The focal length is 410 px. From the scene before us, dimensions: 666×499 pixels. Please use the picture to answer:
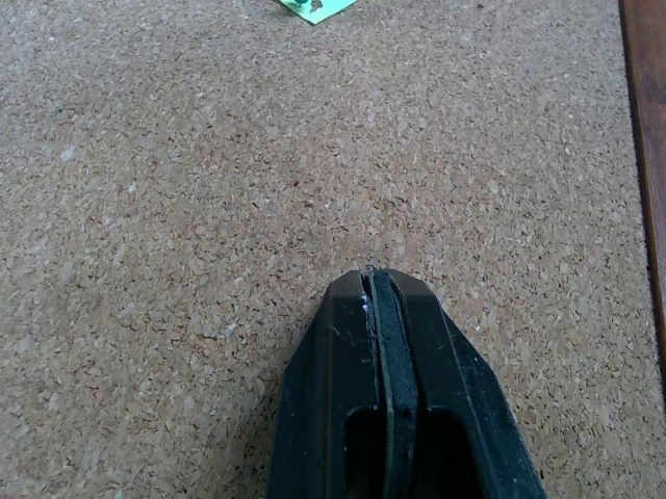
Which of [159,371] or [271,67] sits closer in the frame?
[159,371]

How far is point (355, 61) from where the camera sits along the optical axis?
14.2 cm

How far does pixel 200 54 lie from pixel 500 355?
0.134 meters

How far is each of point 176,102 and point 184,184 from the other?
0.032 metres

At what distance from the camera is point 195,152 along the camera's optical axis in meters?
0.123

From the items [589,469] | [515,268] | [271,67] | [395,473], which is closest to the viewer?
[395,473]

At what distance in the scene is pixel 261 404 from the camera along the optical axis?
0.310ft

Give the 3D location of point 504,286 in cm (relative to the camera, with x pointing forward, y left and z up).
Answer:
(10.9, -4.6, -0.9)

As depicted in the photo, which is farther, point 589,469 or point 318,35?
point 318,35

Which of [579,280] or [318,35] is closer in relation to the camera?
[579,280]

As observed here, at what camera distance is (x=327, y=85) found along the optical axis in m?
0.137

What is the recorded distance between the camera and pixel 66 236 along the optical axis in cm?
11.1

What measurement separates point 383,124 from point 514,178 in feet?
0.143

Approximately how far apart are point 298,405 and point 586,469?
0.073 metres

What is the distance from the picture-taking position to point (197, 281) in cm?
10.6

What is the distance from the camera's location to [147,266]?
10.8 cm

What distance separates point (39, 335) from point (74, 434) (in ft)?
0.086

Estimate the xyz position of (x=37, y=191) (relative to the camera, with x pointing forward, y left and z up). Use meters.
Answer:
(0.116, 0.084, 0.017)

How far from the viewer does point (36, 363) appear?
97mm

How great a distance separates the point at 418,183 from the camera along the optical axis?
122 millimetres

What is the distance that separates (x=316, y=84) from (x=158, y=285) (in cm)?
8.2

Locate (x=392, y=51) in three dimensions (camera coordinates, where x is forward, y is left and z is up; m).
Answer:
(0.145, -0.021, 0.071)

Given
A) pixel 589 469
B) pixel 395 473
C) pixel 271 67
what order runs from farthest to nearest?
pixel 271 67, pixel 589 469, pixel 395 473
